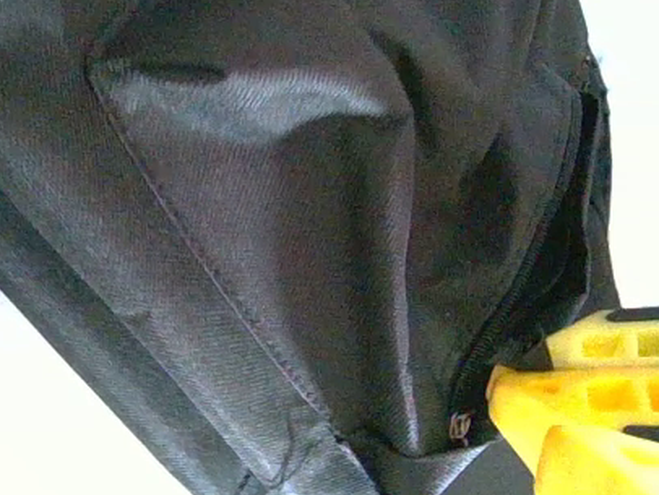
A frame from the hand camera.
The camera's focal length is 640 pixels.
[request] quick one: in the image, would the zipper at 468,390 go down or up to get to the backpack at 252,103?
[reply] up
[request] So in this frame, is the gripper off to the right or the left of the zipper at 468,390?
[reply] left
[request] With the zipper at 468,390 as the goal, is the required motion of the backpack at 252,103 to the left or to the right in the image?
[reply] right
